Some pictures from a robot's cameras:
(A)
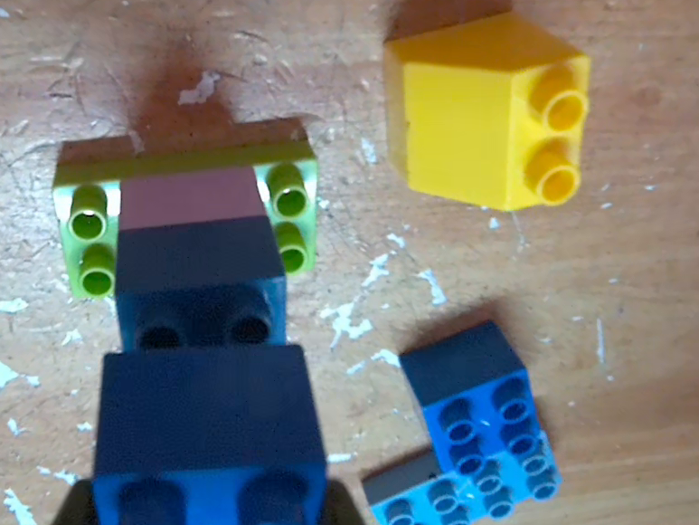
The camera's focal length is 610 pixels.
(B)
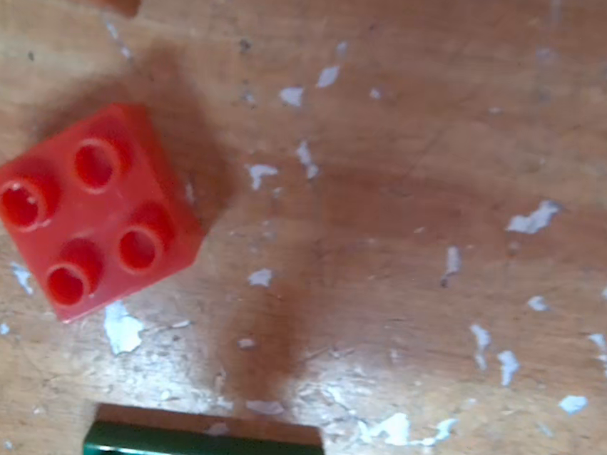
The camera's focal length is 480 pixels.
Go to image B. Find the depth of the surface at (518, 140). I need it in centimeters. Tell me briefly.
The depth is 11.6 centimeters.
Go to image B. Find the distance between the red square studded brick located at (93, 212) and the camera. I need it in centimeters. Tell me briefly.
Close to 9.0 centimeters.
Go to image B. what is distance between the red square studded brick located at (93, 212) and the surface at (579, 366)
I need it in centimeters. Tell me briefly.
roughly 12.4 centimeters
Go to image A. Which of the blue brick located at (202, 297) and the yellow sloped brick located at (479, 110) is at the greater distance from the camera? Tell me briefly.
The yellow sloped brick, by depth.
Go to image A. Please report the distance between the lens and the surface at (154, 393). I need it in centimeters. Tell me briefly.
The camera is 8.8 centimeters from the surface at (154, 393).
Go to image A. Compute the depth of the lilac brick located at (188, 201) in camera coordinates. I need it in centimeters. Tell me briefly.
The lilac brick located at (188, 201) sits about 12.7 centimeters away.
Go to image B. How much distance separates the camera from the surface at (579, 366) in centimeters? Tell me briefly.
Looks like 12.9 centimeters.
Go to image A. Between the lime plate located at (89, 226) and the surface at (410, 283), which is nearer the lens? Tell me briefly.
The lime plate located at (89, 226) is closest.
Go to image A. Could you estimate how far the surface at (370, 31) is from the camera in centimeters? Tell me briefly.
Somewhere near 14.2 centimeters.
